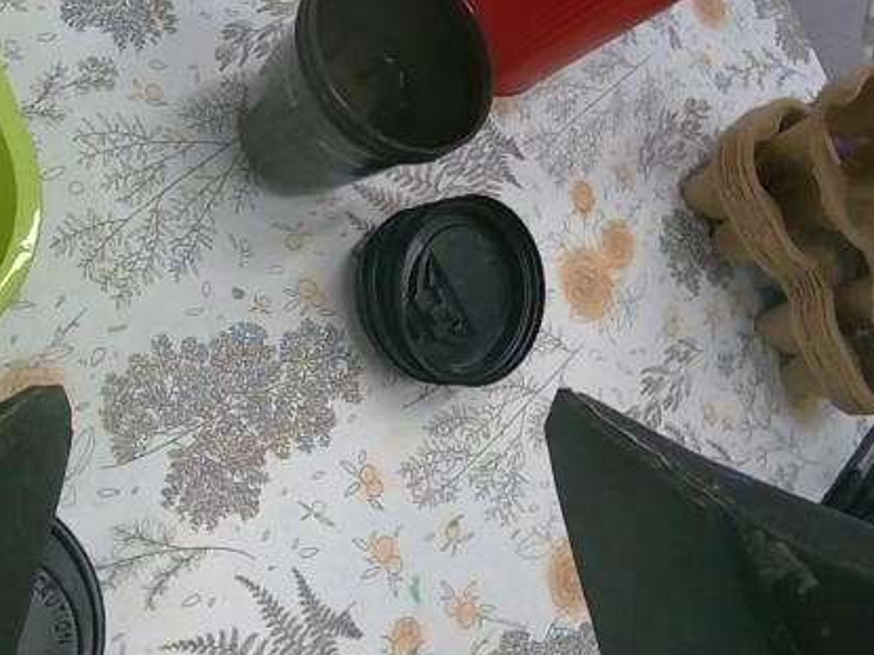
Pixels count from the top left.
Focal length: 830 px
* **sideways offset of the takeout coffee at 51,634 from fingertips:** 73 millimeters left.
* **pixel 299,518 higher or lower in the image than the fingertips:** Lower.
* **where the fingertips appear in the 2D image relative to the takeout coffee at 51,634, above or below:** Above.
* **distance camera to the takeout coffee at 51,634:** 231 millimeters.
